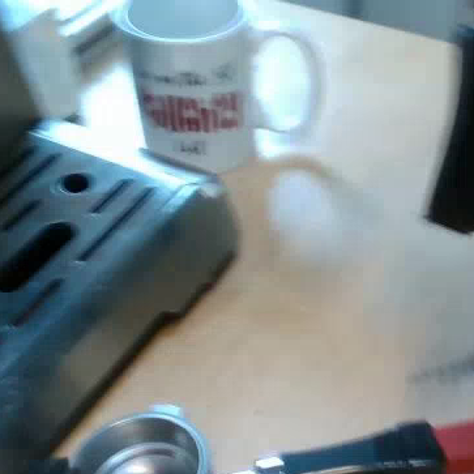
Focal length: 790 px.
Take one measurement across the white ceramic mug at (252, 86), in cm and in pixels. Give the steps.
Physical size ≈ 11.8 cm
Edge pixels: (136, 86), (320, 86)
Size in pixels = 320 - 136 = 184 px
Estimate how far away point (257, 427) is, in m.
0.389
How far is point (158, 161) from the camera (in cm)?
44.4
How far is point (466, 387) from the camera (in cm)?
40.7
